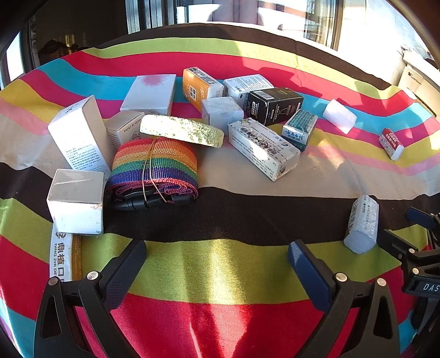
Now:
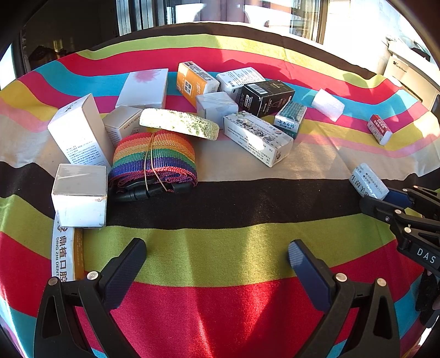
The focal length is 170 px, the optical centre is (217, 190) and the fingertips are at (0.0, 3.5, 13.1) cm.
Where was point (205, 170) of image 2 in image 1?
[207, 180]
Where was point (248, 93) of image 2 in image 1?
[255, 100]
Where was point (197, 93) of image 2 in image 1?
[202, 98]
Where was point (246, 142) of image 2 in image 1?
[250, 153]
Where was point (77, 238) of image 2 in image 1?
[75, 245]
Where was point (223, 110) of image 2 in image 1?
[228, 116]
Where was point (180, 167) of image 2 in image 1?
[179, 178]
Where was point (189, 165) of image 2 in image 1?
[190, 176]
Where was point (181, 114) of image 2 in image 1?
[182, 120]
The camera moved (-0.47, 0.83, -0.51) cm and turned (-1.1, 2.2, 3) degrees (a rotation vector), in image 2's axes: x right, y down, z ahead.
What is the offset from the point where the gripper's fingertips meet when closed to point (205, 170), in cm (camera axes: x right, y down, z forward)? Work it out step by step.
In image 1: (207, 180)
Lens distortion: small
Without the rotation = (207, 180) rotated by (1.1, -2.2, -3) degrees = (200, 177)
Shift in y = 177 - 170 = 7 px, too small to triangulate
Estimated depth: about 15.5 cm
Right of the camera = (x - centre x) * depth / focal length = (205 - 217) * 15.5 / 170 = -1.1 cm
Down from the camera = (y - centre y) * depth / focal length = (170 - 190) * 15.5 / 170 = -1.8 cm
From the fingertips = (right, down, depth) - fingertips = (-1.1, -1.8, 15.5) - (0.0, 3.5, 13.1) = (-1.1, -5.3, 2.4) cm
If I closed now, would that point be between the fingertips? no
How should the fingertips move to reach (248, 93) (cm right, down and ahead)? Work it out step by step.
In image 1: (255, 100)
Lens distortion: too large to triangulate
Estimated depth: about 19.7 cm
Right of the camera: about 4.2 cm
Down from the camera: about -12.9 cm
From the fingertips = (right, down, depth) - fingertips = (4.2, -12.9, 19.7) - (0.0, 3.5, 13.1) = (4.2, -16.4, 6.6) cm
If I closed now, would that point be between the fingertips? no
